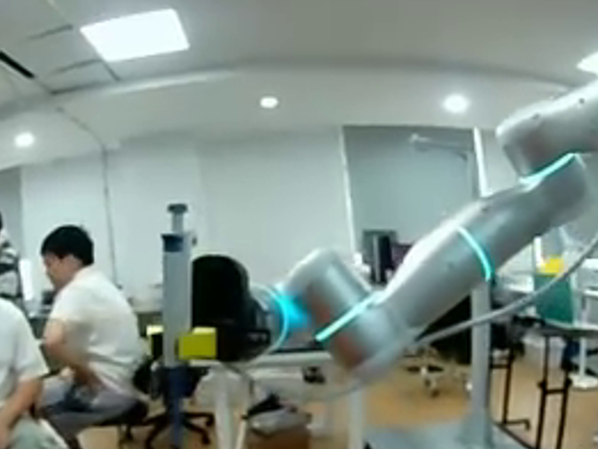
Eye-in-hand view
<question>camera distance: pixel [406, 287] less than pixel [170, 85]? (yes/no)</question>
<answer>yes</answer>
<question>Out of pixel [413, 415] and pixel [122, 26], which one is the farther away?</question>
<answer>It would be pixel [413, 415].</answer>
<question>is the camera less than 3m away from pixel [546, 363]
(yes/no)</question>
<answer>yes</answer>
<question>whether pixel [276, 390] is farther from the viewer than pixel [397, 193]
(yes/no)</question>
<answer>no</answer>
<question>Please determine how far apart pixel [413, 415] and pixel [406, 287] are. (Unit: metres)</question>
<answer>Close to 2.79m.</answer>
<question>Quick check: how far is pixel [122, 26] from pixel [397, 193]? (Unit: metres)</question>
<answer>3.71m or so.</answer>
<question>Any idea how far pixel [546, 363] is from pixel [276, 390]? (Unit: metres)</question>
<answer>It's about 1.55m.</answer>
